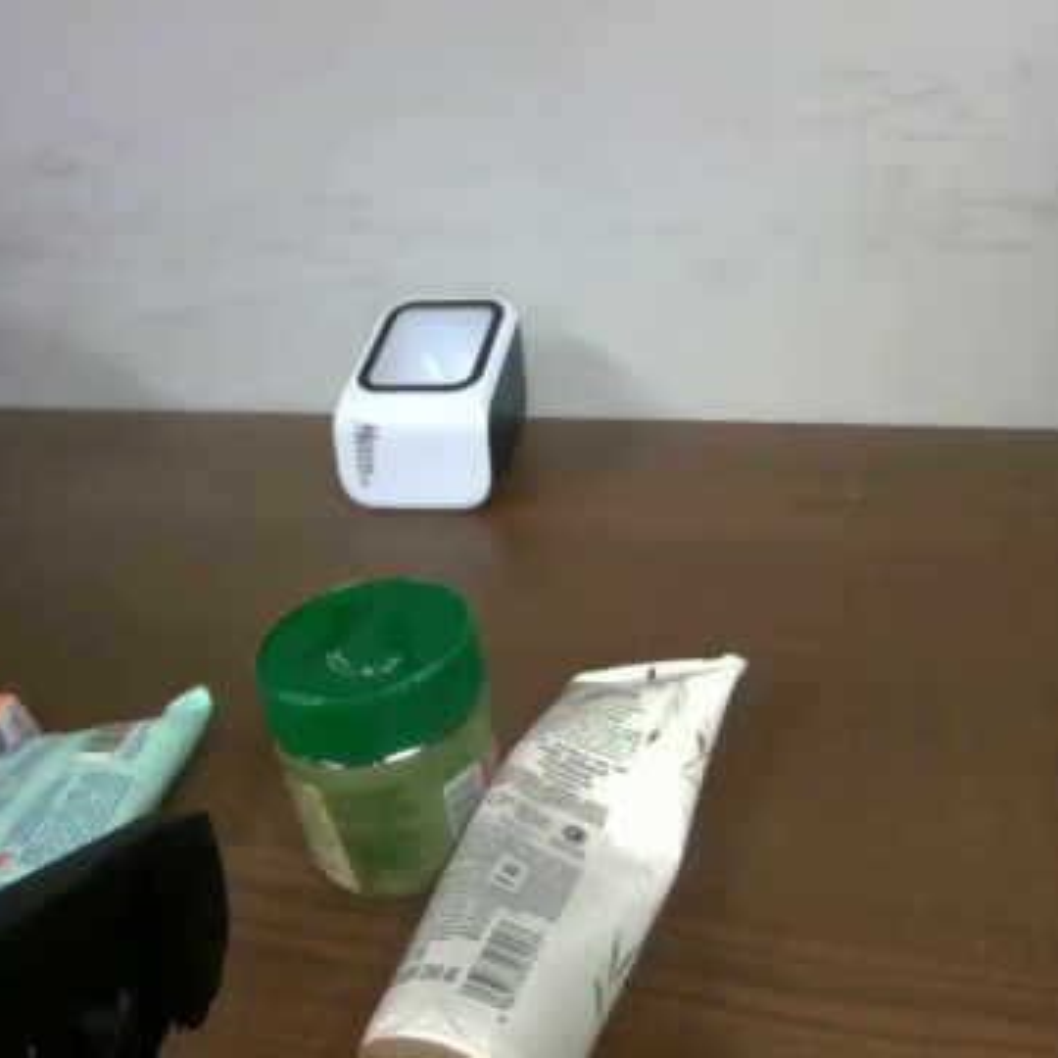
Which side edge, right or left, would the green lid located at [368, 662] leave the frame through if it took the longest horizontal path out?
Right
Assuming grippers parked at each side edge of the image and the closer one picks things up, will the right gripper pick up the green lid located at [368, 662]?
No
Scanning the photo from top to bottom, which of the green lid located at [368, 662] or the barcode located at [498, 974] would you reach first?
The green lid
